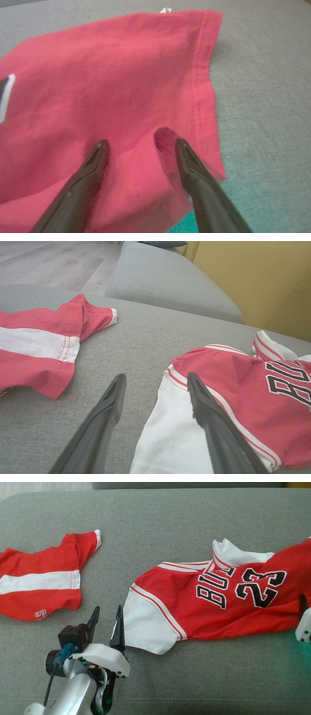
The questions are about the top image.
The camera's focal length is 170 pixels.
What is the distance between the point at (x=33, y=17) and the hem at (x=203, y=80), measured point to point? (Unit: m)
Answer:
0.230 m
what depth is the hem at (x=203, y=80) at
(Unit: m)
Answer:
0.159 m
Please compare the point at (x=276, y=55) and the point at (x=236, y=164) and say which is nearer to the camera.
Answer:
The point at (x=236, y=164)
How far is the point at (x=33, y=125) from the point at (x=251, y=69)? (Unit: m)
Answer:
0.195 m
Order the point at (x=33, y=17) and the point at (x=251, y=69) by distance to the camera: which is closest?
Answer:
The point at (x=251, y=69)
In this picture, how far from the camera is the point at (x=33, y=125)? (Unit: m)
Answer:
0.081 m
